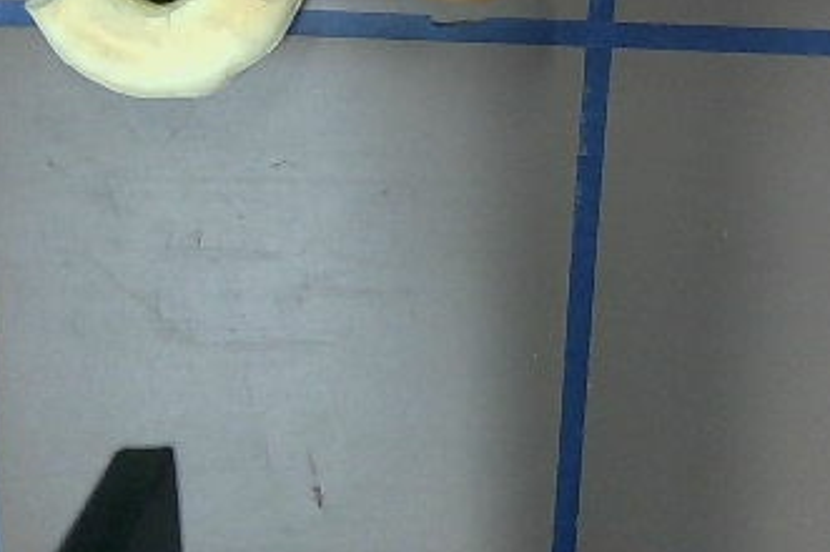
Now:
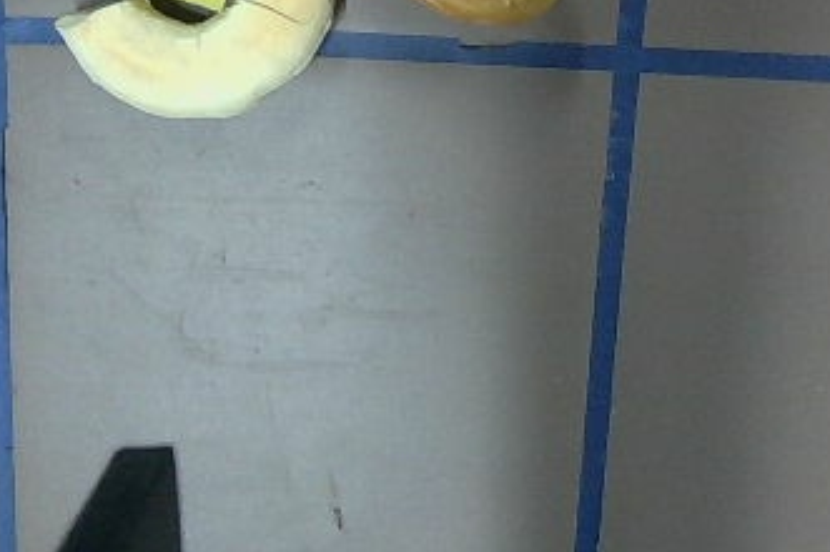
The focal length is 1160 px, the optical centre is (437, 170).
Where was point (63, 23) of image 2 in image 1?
[33, 4]
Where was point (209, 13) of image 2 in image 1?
out of view
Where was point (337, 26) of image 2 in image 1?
[307, 4]
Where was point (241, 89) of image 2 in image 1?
[213, 68]
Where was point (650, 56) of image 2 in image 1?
[622, 31]
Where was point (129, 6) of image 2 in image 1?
out of view
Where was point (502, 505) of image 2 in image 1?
[481, 482]
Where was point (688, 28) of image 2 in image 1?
[659, 3]
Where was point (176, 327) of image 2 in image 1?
[153, 308]
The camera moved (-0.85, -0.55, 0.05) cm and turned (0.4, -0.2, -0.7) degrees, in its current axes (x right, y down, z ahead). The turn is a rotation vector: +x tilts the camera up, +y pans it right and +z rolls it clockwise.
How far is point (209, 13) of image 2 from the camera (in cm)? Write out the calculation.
Match in image 1: out of view, so can't triangulate
Depth by eye ≈ 44.7 cm
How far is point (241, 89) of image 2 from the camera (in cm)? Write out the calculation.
Match in image 1: (213, 68)
Lens distortion: small
With the camera's turn undone = (213, 68) rotated by (-0.4, 0.2, 0.7) degrees = (219, 74)
Disparity in x = 219 − 241 = -22 px
Pixels from centre = 219 − 437 = -218 px
Depth = (focal length × move right − pixels from centre × move ahead) / disparity = (1160 × (-0.85) − (-218) × 0.05) / (-22) = (-986 − (-10.9)) / (-22) = -975.1 / (-22) = 44.3 cm
